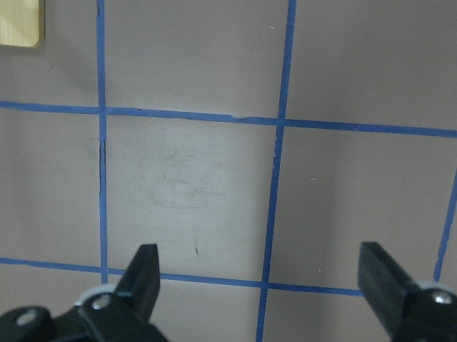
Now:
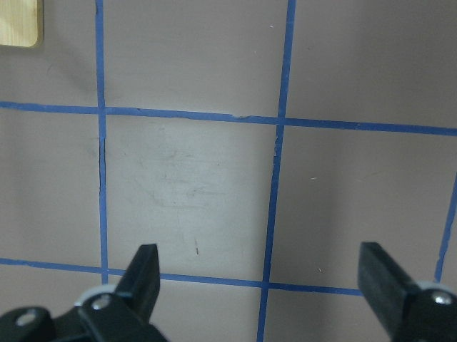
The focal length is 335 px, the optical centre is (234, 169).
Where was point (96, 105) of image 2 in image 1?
[96, 105]
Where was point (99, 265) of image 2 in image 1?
[99, 265]
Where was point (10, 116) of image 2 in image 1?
[11, 116]
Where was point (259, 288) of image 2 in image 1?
[258, 289]
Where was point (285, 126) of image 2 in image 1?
[285, 127]
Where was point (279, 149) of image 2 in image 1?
[279, 150]
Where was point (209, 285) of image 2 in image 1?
[209, 285]
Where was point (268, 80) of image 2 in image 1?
[268, 81]
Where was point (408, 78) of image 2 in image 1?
[407, 79]
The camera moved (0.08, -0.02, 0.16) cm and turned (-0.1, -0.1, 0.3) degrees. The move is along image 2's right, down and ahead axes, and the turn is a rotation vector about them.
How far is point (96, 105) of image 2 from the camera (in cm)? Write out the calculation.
Same point in image 1: (96, 105)
Lens distortion: small
Without the rotation = (96, 105) rotated by (0.1, 0.1, -0.3) degrees = (96, 105)
Parallax in x = 96 - 96 = 0 px, too small to triangulate
Estimated depth ~ 44.6 cm
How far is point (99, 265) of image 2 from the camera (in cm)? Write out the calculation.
Same point in image 1: (99, 265)
Lens distortion: small
Without the rotation = (99, 265) rotated by (0.1, 0.1, -0.3) degrees = (100, 265)
Parallax in x = 100 - 99 = 1 px, too small to triangulate
Estimated depth ~ 49.6 cm
